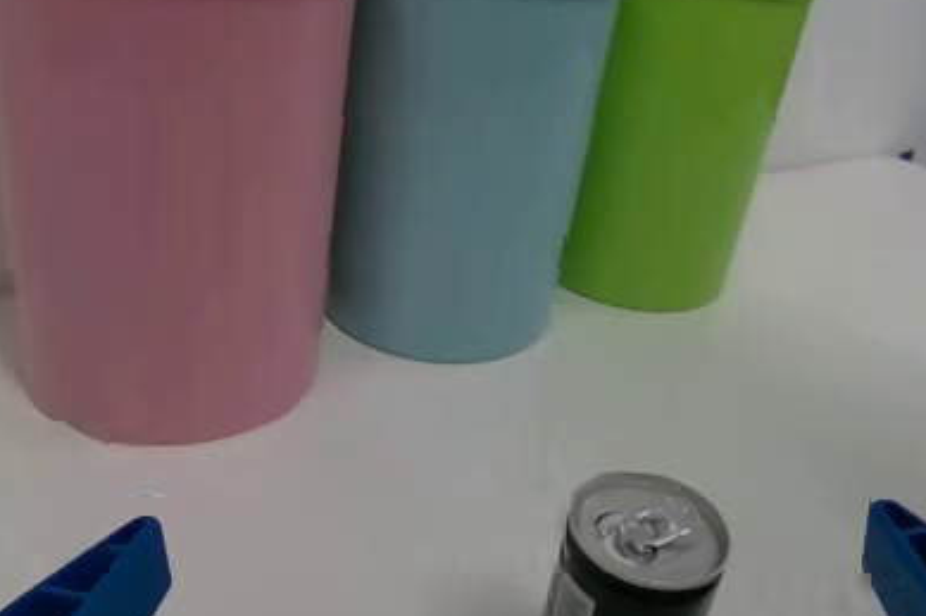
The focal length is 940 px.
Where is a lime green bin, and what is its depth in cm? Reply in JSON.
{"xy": [696, 70], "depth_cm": 56.5}
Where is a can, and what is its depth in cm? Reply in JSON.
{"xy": [634, 583], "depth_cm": 27.9}
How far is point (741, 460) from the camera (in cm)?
51.1
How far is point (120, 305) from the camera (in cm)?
41.1
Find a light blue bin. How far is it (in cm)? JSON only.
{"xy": [470, 96], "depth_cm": 47.3}
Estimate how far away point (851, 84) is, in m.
0.95
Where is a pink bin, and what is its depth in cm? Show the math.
Position in the image: (170, 134)
Edges: (3, 160), (332, 197)
Apparent size = sqrt((332 - 3)**2 + (197 - 160)**2) = 331 px
Real size ~ 14.2 cm
Depth = focal length * real size / apparent size = 940 * 14.2 / 331 = 40.3 cm
